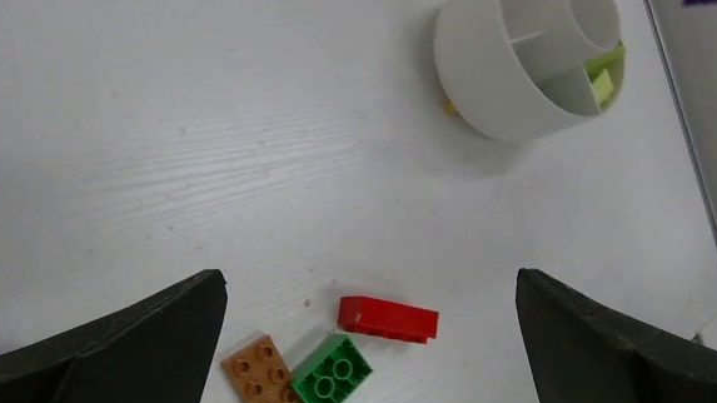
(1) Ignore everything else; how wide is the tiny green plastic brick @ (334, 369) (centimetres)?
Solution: 4.6
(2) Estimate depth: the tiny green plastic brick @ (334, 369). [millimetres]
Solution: 312
